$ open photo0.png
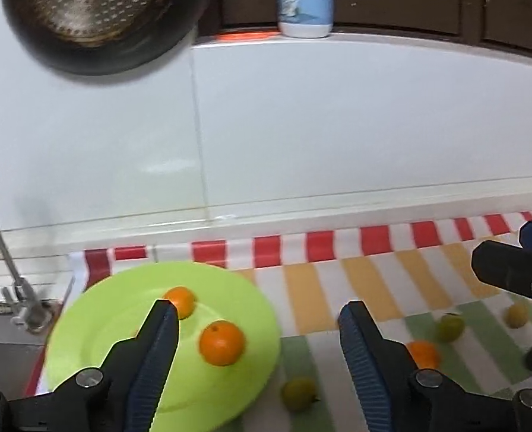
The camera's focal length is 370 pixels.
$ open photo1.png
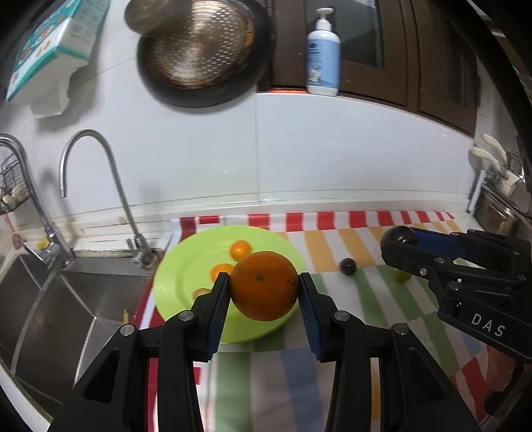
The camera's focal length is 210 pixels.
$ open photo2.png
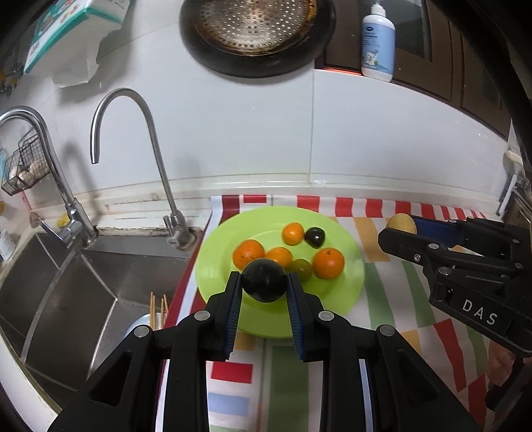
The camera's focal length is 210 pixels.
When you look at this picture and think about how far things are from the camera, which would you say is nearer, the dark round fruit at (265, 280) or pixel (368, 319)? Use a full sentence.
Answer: Between the dark round fruit at (265, 280) and pixel (368, 319), the one more in the foreground is the dark round fruit at (265, 280).
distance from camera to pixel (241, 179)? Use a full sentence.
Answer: In this image, the depth of pixel (241, 179) is roughly 36.5 cm.
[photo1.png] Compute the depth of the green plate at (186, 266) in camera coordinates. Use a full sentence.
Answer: Along the camera's viewing axis, the green plate at (186, 266) is 30.3 cm out.
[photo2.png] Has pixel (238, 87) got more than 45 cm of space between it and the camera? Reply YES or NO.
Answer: NO
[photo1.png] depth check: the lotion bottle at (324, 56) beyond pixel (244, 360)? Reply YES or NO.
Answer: YES
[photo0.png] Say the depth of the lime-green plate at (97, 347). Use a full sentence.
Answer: The picture puts the lime-green plate at (97, 347) at a depth of 31.1 cm.
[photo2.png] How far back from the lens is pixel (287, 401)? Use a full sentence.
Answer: In camera coordinates, pixel (287, 401) has a depth of 13.8 cm.
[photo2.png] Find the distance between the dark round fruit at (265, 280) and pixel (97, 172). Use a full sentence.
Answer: From the dark round fruit at (265, 280) to pixel (97, 172) it is 48.3 cm.
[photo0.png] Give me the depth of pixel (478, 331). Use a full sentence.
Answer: Pixel (478, 331) is at a depth of 31.8 cm.
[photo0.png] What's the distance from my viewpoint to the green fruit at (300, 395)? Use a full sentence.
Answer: The green fruit at (300, 395) sits 25.5 cm from the camera.
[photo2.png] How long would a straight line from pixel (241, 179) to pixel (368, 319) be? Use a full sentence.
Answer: The vector from pixel (241, 179) to pixel (368, 319) has a length of 30.4 cm.
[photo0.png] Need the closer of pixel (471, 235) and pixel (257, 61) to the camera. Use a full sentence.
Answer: Between pixel (471, 235) and pixel (257, 61), the one more in the foreground is pixel (257, 61).
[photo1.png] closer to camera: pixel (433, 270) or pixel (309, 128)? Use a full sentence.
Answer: Comparing how far pixel (433, 270) and pixel (309, 128) are from the camera, the nearer is pixel (433, 270).
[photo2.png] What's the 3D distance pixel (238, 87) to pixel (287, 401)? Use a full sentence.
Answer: The straight-line distance between pixel (238, 87) and pixel (287, 401) is 40.2 cm.
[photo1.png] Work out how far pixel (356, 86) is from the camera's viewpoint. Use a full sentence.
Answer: Seen from the camera, pixel (356, 86) lies at a depth of 33.1 cm.
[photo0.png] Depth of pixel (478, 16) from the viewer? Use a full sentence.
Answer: Relative to the camera, pixel (478, 16) sits at a depth of 41.4 cm.
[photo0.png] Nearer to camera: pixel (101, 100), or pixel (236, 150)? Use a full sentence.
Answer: Looking at pixel (101, 100) and pixel (236, 150), what sits nearer the lens is pixel (101, 100).
